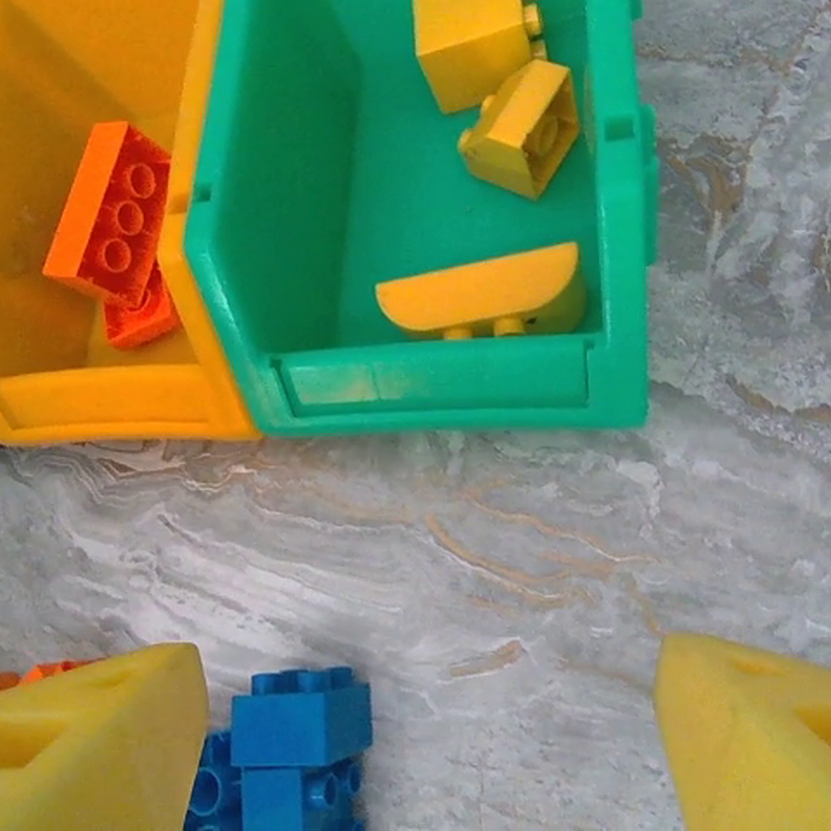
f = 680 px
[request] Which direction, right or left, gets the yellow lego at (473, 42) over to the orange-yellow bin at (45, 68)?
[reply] left
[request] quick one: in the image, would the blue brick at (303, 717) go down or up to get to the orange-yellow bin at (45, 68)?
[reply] up
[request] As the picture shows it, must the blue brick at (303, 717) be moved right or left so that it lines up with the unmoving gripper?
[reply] right
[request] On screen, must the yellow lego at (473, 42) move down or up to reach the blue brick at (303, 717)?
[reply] down
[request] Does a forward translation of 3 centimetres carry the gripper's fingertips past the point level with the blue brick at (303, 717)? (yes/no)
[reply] no
